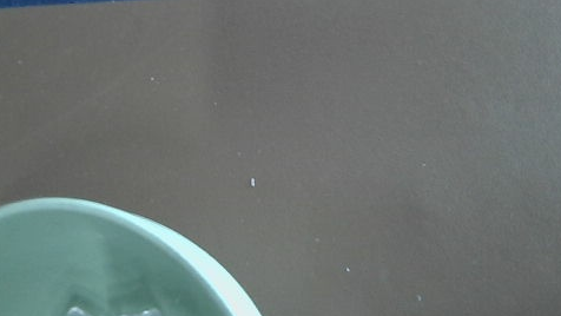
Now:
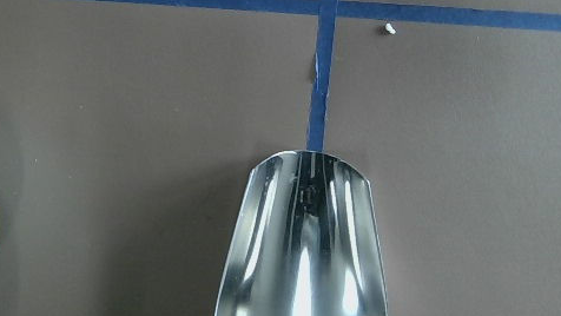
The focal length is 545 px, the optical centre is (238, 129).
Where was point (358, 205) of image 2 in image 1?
out of view
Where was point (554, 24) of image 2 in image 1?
out of view
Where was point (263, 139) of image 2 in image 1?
out of view
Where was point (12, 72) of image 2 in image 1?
[277, 123]
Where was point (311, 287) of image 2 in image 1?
out of view
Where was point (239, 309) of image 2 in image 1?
out of view
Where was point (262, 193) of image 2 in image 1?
out of view
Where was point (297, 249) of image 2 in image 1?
out of view
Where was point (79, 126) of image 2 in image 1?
[412, 207]
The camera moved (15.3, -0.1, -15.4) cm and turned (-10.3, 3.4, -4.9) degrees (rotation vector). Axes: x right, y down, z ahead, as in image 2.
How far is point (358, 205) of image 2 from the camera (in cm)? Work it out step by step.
In image 1: out of view, so can't triangulate
Depth by eye ≈ 32.2 cm
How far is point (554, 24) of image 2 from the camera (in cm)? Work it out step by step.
In image 1: out of view, so can't triangulate
Depth by eye ≈ 32.1 cm
